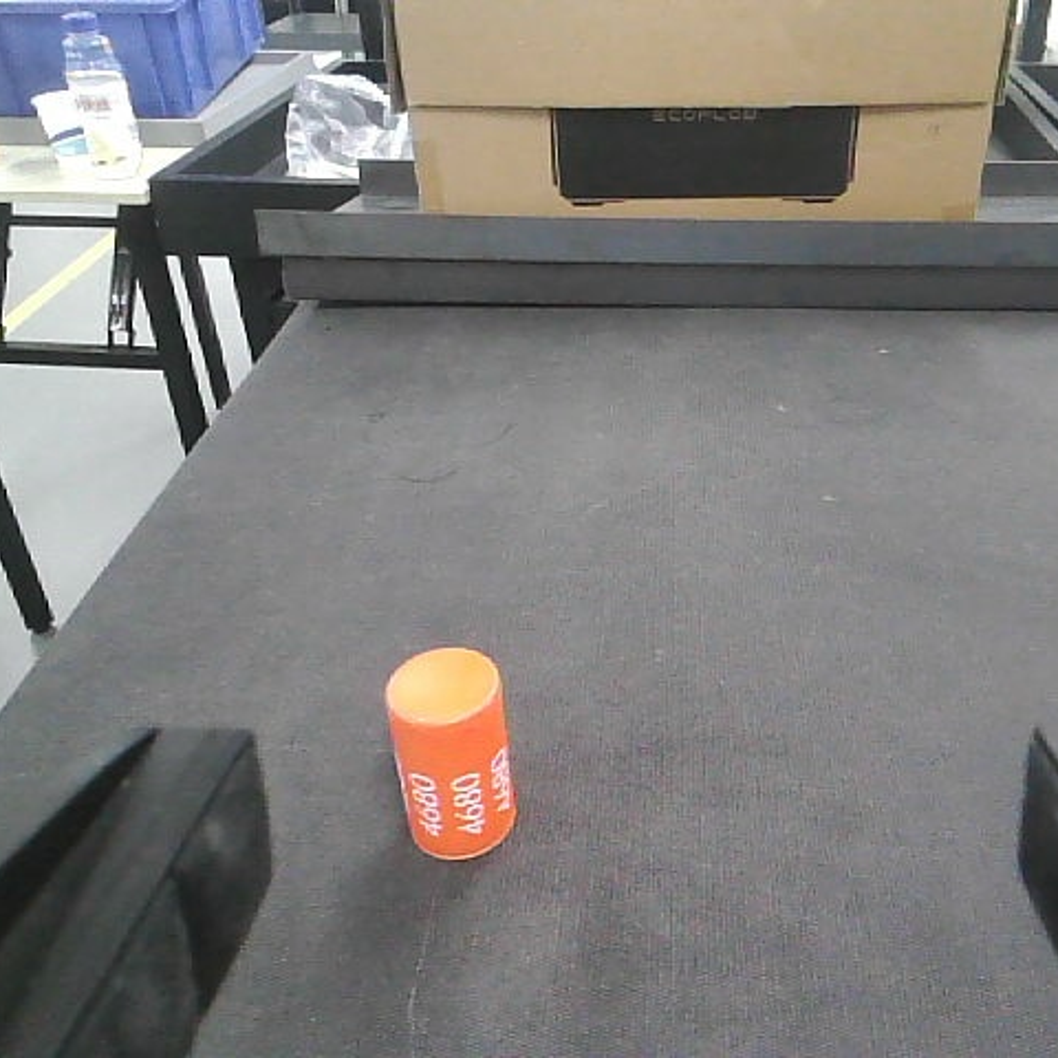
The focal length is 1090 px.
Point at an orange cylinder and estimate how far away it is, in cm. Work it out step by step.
Position in the image: (446, 693)
Opposite edges: (437, 649), (467, 858)
Size in the image = sqrt((467 - 437)^2 + (858 - 649)^2) = 211 px
Physical size: about 8.9 cm
Distance = focal length * physical size / size in the image = 1090 * 8.9 / 211 = 46.0 cm
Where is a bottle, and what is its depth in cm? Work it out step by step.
Position in the image: (98, 87)
Opposite edges: (75, 102), (126, 87)
Size in the image = sqrt((126 - 75)^2 + (102 - 87)^2) = 53 px
Physical size: about 6.2 cm
Distance = focal length * physical size / size in the image = 1090 * 6.2 / 53 = 127.5 cm
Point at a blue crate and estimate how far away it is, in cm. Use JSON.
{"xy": [181, 49], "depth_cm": 144.9}
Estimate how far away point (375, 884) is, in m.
0.449
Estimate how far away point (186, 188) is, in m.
1.309
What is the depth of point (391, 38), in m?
0.854
